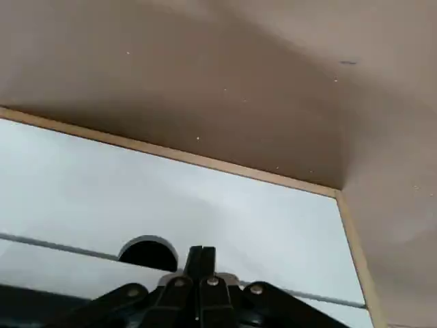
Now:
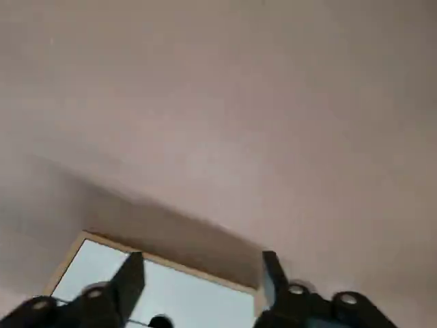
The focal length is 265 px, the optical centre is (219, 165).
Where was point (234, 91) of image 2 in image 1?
out of view
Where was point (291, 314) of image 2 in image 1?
on the gripper
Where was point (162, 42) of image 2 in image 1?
out of view
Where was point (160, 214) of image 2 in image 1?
out of view
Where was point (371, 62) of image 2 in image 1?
out of view
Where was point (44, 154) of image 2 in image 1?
out of view
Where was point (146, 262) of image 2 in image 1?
[123, 146]
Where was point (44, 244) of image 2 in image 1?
out of view
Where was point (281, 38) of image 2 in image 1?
out of view
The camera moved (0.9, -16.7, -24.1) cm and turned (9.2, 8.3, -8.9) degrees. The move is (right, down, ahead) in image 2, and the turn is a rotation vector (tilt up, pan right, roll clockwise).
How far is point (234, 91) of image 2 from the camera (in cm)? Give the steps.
Same point in image 1: out of view, so can't triangulate
Depth ≈ 29.6 cm
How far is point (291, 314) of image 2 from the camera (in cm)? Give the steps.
Same point in image 1: it moves with the camera, so can't triangulate
Depth ≈ 8.4 cm
